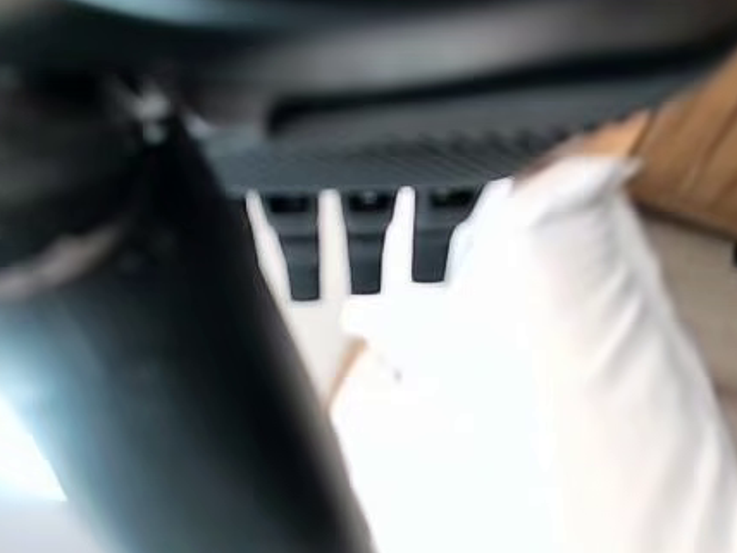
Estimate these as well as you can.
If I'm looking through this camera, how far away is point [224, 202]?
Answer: 66 mm
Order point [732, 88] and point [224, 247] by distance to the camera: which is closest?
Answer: Point [224, 247]
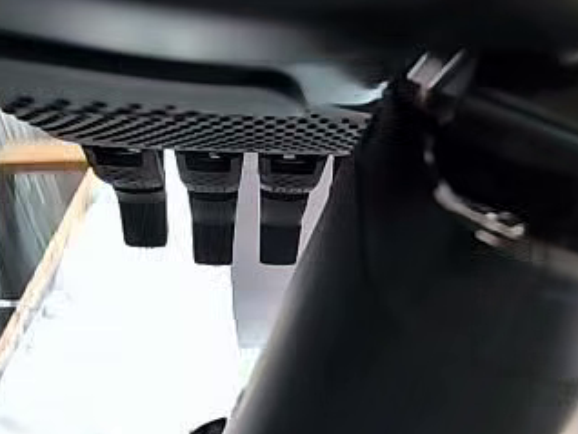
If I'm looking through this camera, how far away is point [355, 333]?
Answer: 67 mm
